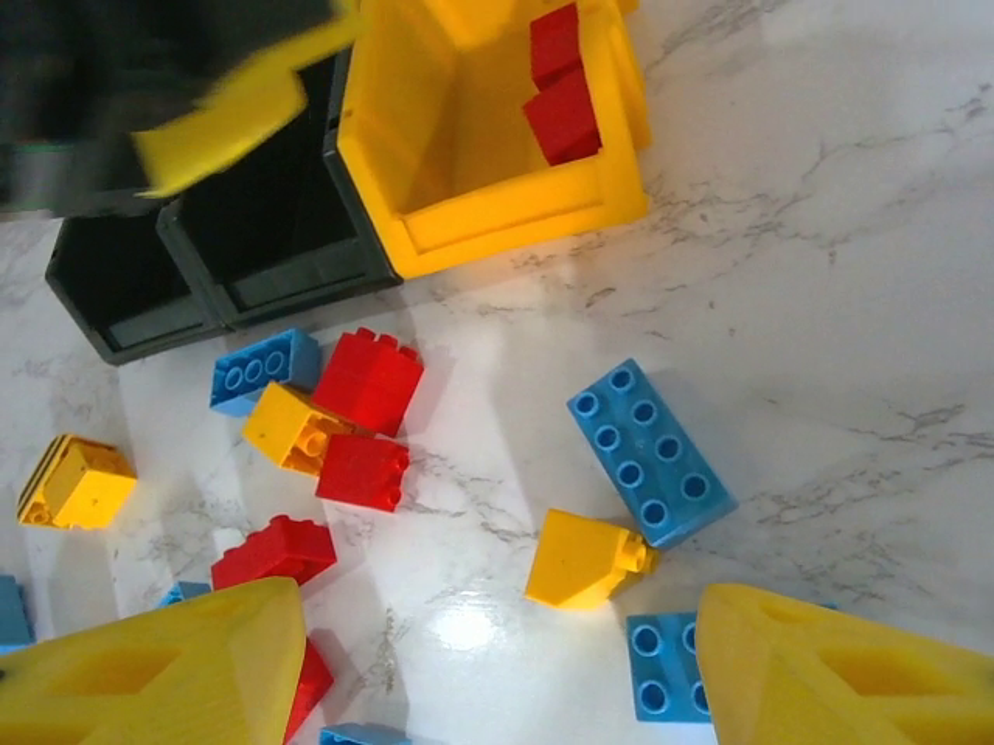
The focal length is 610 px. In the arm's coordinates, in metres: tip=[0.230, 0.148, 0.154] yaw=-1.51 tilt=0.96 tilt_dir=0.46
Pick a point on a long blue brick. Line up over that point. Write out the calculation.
Long blue brick: at (657, 469)
Where the gripper would land: (707, 637)
Error right in the image ≈ -0.006 m
Error up in the image ≈ 0.054 m
Image right, in the arm's axes = (cos(yaw), sin(yaw)) = (cos(-1.51), sin(-1.51)) = (0.061, -0.998)
Image up, in the arm's axes = (-sin(yaw), cos(yaw)) = (0.998, 0.061)
Move = error right × image right + error up × image up = -0.006 × (0.061, -0.998) + 0.054 × (0.998, 0.061) = (0.054, 0.009) m
Goal = tip + move = (0.230, 0.148) + (0.054, 0.009) = (0.284, 0.157) m
Distance to move = √(0.054² + 0.009²) = 0.055 m
Lined up before the move (within 0.02 m)? 0.055 ≥ 0.02, so no
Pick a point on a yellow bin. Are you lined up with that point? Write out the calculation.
Yellow bin: at (454, 177)
Where the gripper would land: (707, 637)
Error right in the image ≈ -0.100 m
Error up in the image ≈ 0.234 m
Image right, in the arm's axes = (cos(yaw), sin(yaw)) = (cos(-1.51), sin(-1.51)) = (0.061, -0.998)
Image up, in the arm's axes = (-sin(yaw), cos(yaw)) = (0.998, 0.061)
Move = error right × image right + error up × image up = -0.100 × (0.061, -0.998) + 0.234 × (0.998, 0.061) = (0.227, 0.114) m
Goal = tip + move = (0.230, 0.148) + (0.227, 0.114) = (0.457, 0.262) m
Distance to move = √(0.227² + 0.114²) = 0.254 m
Lined up (within 0.02 m)? 0.254 ≥ 0.02, so no
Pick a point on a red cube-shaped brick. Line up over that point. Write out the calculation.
Red cube-shaped brick: at (295, 550)
Where the gripper would land: (707, 637)
Error right in the image ≈ -0.168 m
Error up in the image ≈ 0.037 m
Image right, in the arm's axes = (cos(yaw), sin(yaw)) = (cos(-1.51), sin(-1.51)) = (0.061, -0.998)
Image up, in the arm's axes = (-sin(yaw), cos(yaw)) = (0.998, 0.061)
Move = error right × image right + error up × image up = -0.168 × (0.061, -0.998) + 0.037 × (0.998, 0.061) = (0.027, 0.170) m
Goal = tip + move = (0.230, 0.148) + (0.027, 0.170) = (0.257, 0.318) m
Distance to move = √(0.027² + 0.170²) = 0.172 m
Lined up before the move (within 0.02 m)? 0.172 ≥ 0.02, so no
